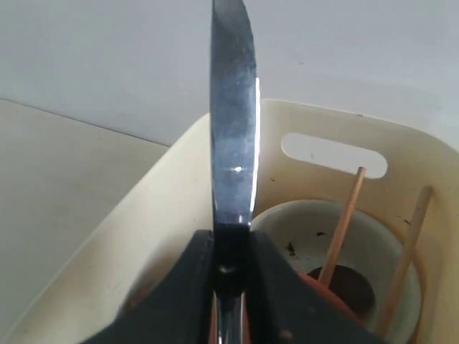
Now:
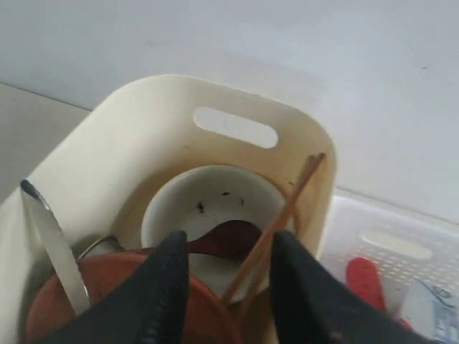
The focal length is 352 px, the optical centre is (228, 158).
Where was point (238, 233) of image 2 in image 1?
[340, 283]
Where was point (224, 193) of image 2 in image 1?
[318, 234]
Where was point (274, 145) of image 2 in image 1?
[382, 174]
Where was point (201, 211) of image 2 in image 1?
[292, 254]
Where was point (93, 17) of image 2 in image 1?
[173, 51]
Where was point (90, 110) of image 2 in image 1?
[169, 145]
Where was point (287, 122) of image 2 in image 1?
[402, 145]
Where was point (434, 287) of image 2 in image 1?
out of view
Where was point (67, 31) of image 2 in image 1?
[149, 68]
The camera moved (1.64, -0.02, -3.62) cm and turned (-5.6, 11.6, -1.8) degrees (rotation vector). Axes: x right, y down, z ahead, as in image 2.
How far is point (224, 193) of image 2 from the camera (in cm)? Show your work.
In image 1: (318, 234)
Lens distortion: small
Without the rotation = (318, 234) rotated by (5.6, -11.6, 1.8) degrees = (242, 198)
Disparity in x = 242 - 224 = 18 px
Pixels from centre = 242 - 228 = 14 px
Depth = (focal length * move right - pixels from centre * move ahead) / disparity = (352 * 1.64 - 14 * (-3.62)) / 18 = (577.28 - (-50.68)) / 18 = 627.96 / 18 = 34.9 cm
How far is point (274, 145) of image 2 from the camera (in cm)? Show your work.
In image 1: (382, 174)
Lens distortion: small
Without the rotation = (382, 174) rotated by (5.6, -11.6, 1.8) degrees = (303, 143)
Disparity in x = 303 - 274 = 29 px
Pixels from centre = 303 - 228 = 75 px
Depth = (focal length * move right - pixels from centre * move ahead) / disparity = (352 * 1.64 - 75 * (-3.62)) / 29 = (577.28 - (-271.5)) / 29 = 848.78 / 29 = 29.3 cm
